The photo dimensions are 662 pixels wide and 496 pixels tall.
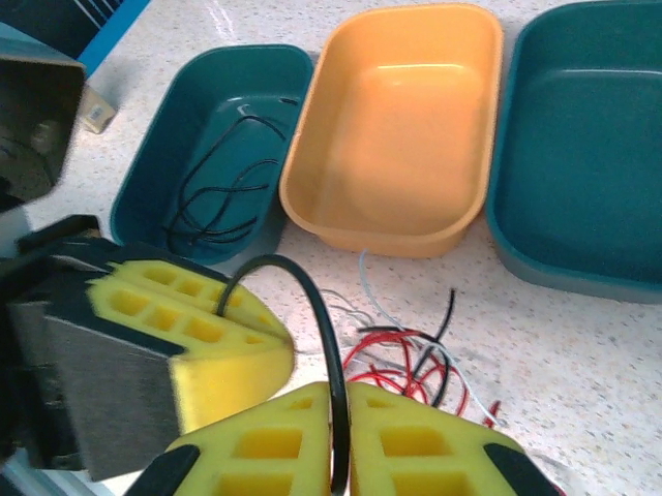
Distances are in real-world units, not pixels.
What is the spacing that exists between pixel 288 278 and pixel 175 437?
10.54 inches

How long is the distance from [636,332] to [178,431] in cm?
31.6

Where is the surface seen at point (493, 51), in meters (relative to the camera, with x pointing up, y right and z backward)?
(0.174, 0.140, -0.347)

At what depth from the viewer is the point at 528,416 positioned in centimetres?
28.6

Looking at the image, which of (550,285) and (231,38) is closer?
(550,285)

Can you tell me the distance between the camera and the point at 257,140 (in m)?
0.451

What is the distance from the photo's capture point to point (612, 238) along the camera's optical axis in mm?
314

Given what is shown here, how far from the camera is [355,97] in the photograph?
432mm

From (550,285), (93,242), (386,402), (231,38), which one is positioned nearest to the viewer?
(386,402)

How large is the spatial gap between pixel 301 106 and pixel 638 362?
1.098ft

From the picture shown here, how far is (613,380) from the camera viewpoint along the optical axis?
0.920ft

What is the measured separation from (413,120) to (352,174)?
0.273 feet

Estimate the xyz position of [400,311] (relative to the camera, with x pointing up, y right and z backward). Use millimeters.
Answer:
(-50, 57, -339)

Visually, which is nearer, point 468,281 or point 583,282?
point 583,282

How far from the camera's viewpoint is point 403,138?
0.401 metres

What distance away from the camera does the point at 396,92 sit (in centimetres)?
42.5

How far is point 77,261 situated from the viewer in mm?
126
